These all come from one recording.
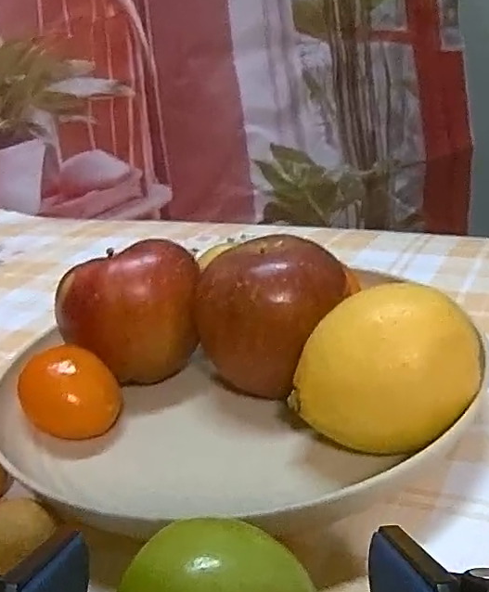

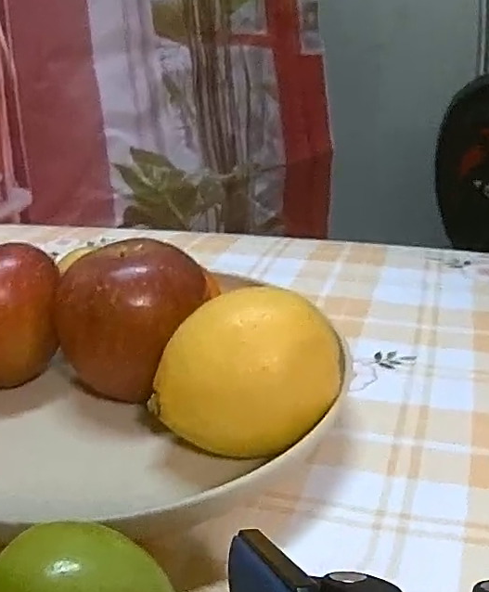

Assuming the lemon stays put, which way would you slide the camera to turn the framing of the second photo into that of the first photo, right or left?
Left
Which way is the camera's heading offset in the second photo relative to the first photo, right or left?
Right
